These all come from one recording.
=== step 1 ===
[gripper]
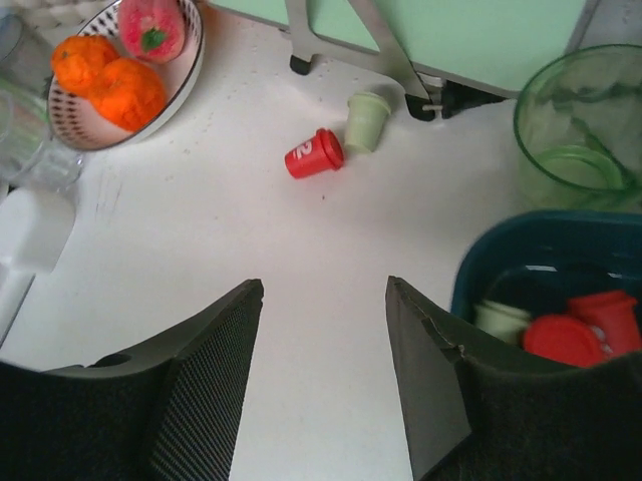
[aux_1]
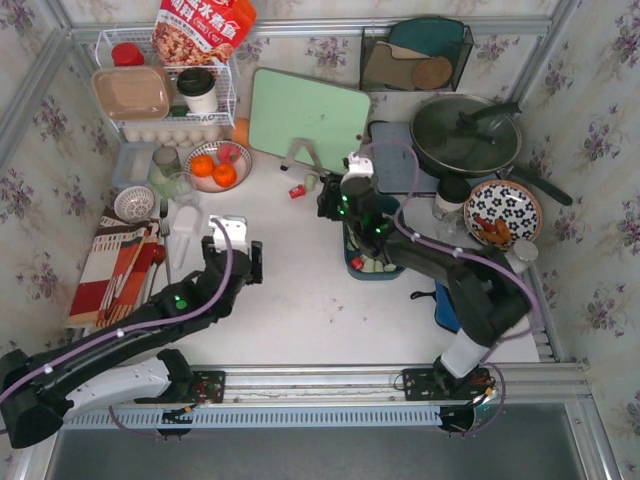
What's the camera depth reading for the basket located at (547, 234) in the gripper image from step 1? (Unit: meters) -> 0.222
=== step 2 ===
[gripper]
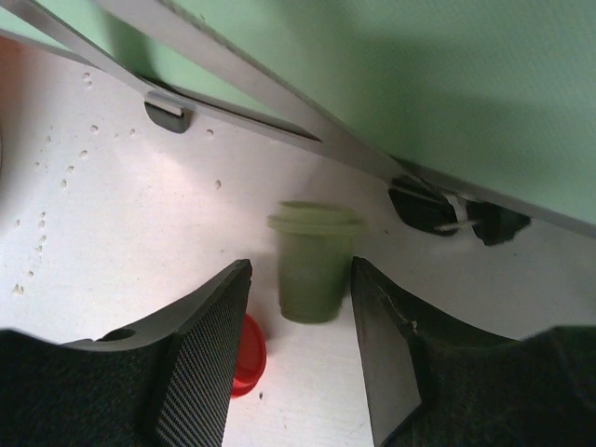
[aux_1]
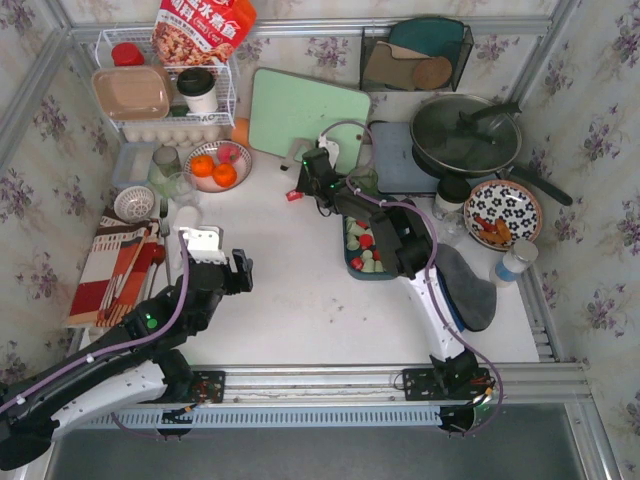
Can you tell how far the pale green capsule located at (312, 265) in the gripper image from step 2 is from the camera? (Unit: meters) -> 0.131
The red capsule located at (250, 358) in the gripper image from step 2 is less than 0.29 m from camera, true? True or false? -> True
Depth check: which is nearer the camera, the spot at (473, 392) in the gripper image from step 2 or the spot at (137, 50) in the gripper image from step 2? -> spot at (473, 392) in the gripper image from step 2
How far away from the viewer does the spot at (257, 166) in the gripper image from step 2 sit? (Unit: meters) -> 0.166
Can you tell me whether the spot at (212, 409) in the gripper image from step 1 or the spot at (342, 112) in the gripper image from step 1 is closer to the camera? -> spot at (212, 409) in the gripper image from step 1
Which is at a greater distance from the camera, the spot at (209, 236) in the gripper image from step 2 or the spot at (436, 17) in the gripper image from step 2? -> spot at (209, 236) in the gripper image from step 2
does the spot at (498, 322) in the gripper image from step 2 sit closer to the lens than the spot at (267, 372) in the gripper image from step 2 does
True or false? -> True
